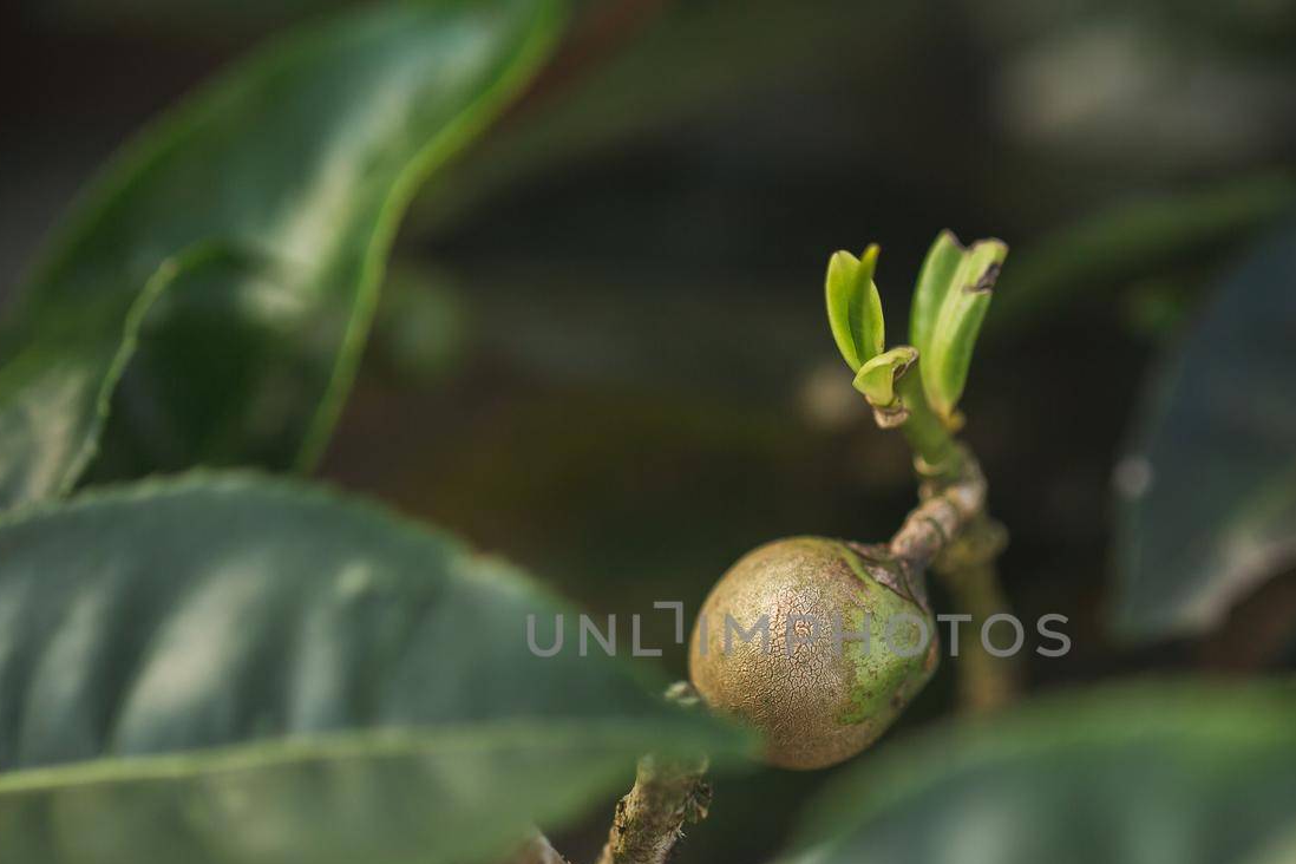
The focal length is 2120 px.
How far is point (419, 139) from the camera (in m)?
0.177
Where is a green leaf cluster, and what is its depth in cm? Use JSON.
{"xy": [927, 327], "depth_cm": 14.4}
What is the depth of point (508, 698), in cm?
11.1
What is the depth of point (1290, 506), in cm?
18.6
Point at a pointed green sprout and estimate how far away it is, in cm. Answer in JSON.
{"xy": [951, 315], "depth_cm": 14.0}
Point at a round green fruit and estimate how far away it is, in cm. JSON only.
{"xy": [813, 646], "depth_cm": 13.7}
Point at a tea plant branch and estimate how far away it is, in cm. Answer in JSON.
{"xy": [933, 425], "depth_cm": 14.4}
